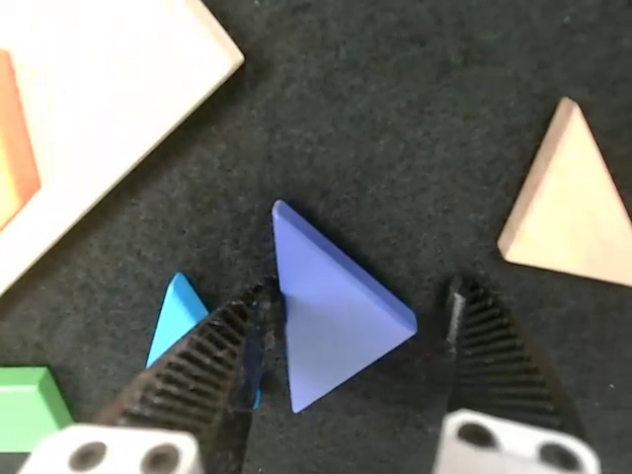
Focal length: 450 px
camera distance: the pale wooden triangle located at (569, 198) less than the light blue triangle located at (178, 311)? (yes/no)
yes
